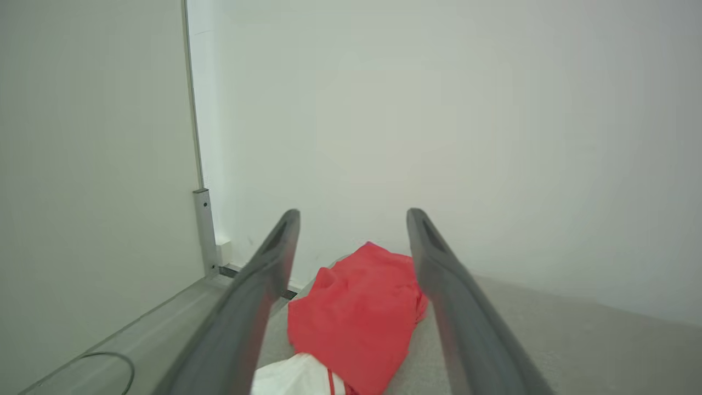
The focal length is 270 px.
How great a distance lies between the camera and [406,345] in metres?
0.293

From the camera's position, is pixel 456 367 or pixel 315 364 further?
pixel 315 364

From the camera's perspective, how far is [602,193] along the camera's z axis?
19.78 inches

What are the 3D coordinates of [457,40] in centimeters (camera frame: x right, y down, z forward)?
(21.8, -35.4, 54.0)

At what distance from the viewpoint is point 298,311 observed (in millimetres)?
329

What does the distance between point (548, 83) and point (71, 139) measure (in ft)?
3.105

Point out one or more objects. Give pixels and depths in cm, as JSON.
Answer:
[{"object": "garment", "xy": [356, 317], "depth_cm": 30.8}, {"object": "metal post", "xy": [203, 231], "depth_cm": 80.6}]

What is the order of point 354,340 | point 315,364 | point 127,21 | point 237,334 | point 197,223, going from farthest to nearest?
1. point 197,223
2. point 127,21
3. point 354,340
4. point 315,364
5. point 237,334

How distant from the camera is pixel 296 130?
0.730m

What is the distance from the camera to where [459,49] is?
543 millimetres

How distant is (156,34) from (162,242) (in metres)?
0.526

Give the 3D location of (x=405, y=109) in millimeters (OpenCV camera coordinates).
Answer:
(122, -233, 610)

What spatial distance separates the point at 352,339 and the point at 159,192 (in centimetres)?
67.2

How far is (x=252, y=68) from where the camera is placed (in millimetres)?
740

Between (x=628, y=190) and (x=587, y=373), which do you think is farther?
(x=628, y=190)

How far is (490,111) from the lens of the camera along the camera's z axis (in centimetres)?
54.8

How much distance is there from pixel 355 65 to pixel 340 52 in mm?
53

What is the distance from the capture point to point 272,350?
0.301m
